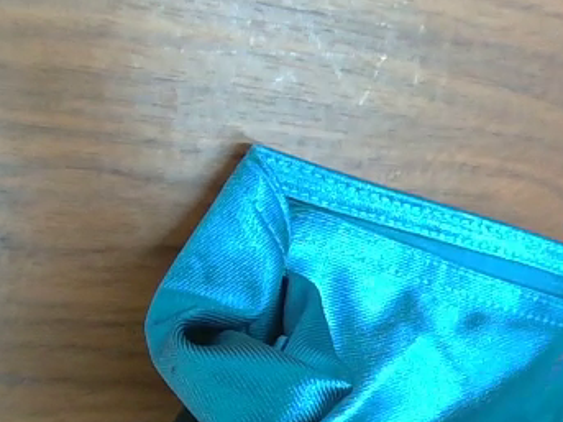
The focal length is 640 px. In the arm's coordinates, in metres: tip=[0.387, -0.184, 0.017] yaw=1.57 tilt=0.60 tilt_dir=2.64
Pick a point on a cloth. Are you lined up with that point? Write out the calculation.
Cloth: at (503, 376)
Spot straight below the gripper: (251, 379)
Error right in the image: about 0.072 m
Error up in the image: about -0.011 m
Image right, in the arm's axes = (cos(yaw), sin(yaw)) = (cos(1.57), sin(1.57)) = (0.001, 1.000)
Image up, in the arm's axes = (-sin(yaw), cos(yaw)) = (-1.000, 0.001)
Move = error right * image right + error up * image up = 0.072 * (0.001, 1.000) + (-0.011) * (-1.000, 0.001) = (0.011, 0.072) m
Target = tip + move = (0.387, -0.184) + (0.011, 0.072) = (0.398, -0.112) m
Distance to move = sqrt(0.011^2 + 0.072^2) = 0.073 m
Lined up (within 0.02 m)? 0.073 >= 0.02, so no
